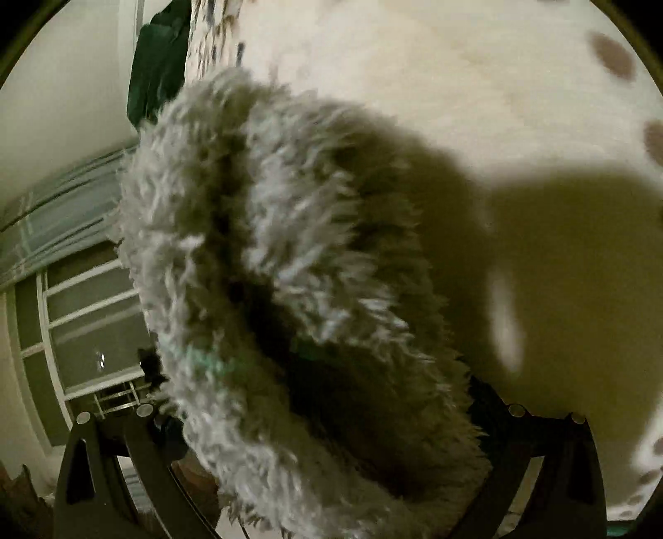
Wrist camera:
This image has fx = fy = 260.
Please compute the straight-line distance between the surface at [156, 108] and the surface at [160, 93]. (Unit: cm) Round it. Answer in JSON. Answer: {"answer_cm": 7}
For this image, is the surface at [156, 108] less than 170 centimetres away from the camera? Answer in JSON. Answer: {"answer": true}
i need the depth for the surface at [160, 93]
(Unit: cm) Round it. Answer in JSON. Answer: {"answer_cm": 67}
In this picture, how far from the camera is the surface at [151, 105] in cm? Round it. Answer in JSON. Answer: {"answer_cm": 72}
